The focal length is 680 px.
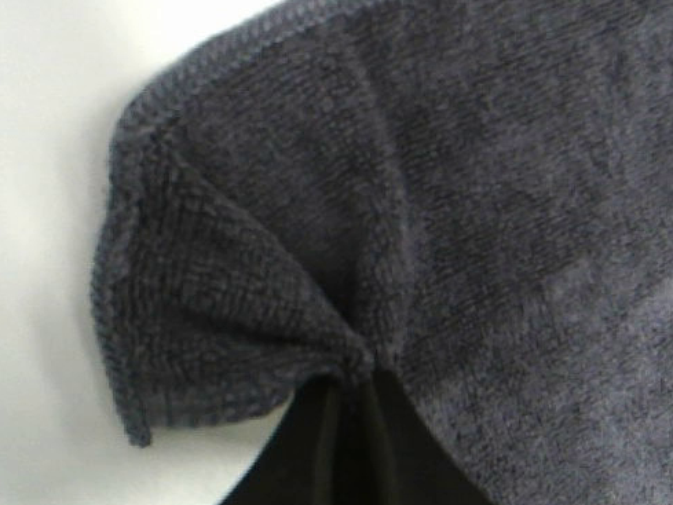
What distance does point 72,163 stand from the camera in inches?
4.20

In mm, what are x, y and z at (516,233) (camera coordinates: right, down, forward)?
(38, -4, 141)

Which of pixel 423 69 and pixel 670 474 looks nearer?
pixel 423 69

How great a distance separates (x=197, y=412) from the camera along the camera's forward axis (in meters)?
0.116

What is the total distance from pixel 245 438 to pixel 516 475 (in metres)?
0.060

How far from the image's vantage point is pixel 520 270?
0.142 m

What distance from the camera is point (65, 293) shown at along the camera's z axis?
10.9cm

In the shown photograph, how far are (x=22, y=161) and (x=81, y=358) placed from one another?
32mm

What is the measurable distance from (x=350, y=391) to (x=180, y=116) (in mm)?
53

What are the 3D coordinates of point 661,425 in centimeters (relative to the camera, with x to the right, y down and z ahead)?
(7.7, 4.1, 16.3)

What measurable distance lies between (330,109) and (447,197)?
0.030m

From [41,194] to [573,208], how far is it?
0.105 metres

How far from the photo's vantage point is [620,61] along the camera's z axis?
148 mm

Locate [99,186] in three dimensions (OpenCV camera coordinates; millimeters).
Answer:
(-38, -11, 109)

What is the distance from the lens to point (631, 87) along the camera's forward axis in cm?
15.0

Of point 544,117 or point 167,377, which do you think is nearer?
point 167,377

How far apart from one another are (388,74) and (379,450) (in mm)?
70

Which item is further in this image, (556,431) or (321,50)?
(556,431)

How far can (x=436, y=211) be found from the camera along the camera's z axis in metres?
0.133

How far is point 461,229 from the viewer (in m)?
0.136

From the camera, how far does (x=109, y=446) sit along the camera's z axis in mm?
115
